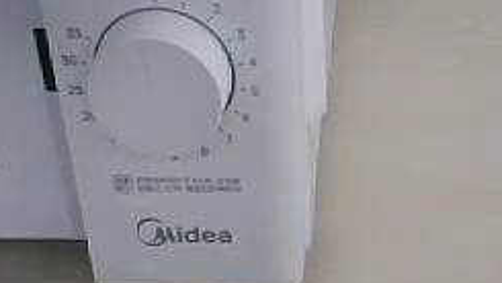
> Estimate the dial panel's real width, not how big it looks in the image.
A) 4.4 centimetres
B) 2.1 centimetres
A
